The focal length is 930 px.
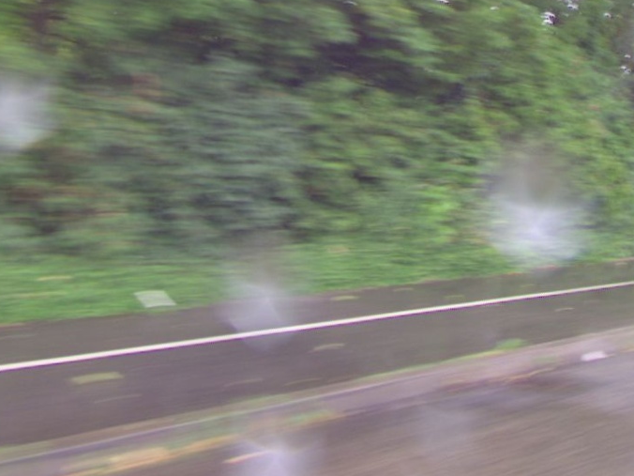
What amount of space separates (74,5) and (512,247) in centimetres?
689

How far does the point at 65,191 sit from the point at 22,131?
70cm

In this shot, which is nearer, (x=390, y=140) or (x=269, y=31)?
(x=269, y=31)

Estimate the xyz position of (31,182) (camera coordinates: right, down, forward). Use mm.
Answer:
(-2749, -510, 8763)

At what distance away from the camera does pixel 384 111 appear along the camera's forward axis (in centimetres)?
1212

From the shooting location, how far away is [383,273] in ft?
37.2

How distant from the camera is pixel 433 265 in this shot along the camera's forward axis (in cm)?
1199

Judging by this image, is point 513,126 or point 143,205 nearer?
point 143,205

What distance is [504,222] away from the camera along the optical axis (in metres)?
13.8

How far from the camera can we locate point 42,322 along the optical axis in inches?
316

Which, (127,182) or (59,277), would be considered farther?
(127,182)

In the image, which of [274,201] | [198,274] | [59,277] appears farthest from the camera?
[274,201]

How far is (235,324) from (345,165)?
2.47m

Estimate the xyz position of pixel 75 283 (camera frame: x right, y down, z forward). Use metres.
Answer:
(-2.27, 0.41, 8.62)

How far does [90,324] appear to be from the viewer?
836 centimetres

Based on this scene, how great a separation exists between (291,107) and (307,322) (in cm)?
315

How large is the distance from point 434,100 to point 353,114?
1319mm

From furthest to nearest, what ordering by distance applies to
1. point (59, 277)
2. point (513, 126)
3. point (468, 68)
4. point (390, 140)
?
point (513, 126) > point (468, 68) > point (390, 140) > point (59, 277)

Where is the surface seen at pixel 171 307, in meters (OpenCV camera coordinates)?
(-1.42, 0.64, 8.98)

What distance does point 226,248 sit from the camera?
32.9 feet

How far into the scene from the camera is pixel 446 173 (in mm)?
12762

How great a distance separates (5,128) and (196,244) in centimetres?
230

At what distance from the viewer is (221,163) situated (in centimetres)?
985
